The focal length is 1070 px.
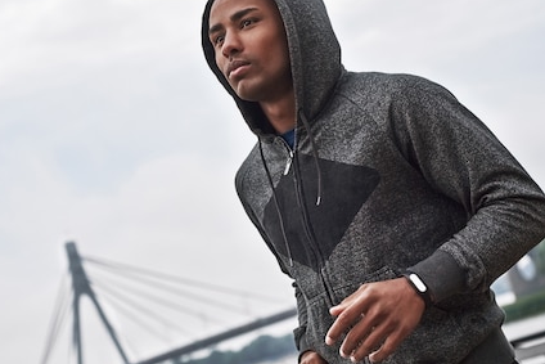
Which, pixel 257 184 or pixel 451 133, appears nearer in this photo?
pixel 451 133

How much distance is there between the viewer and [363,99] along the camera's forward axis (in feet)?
3.55

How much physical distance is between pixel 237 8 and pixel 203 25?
0.10 meters

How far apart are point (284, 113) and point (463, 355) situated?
32 cm

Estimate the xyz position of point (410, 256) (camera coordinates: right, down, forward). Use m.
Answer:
(0.13, 0.07, 1.04)

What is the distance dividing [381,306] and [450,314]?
177mm

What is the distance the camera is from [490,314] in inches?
42.0

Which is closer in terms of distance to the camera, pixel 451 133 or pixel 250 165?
pixel 451 133

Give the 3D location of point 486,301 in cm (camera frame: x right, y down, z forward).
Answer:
(21, 12, 106)

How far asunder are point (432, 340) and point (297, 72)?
0.30m

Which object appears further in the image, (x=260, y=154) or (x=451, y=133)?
(x=260, y=154)

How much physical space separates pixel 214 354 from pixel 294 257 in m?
26.5

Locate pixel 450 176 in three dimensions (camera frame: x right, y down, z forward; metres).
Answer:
(0.17, 0.00, 1.02)

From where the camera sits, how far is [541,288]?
2134 centimetres

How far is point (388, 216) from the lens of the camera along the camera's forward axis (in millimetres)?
1056

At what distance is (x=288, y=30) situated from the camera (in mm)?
1076

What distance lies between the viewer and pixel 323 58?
1.11 metres

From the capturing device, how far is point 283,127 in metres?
1.17

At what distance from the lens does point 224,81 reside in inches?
48.5

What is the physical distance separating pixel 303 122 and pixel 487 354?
30cm

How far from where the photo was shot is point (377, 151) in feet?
3.46
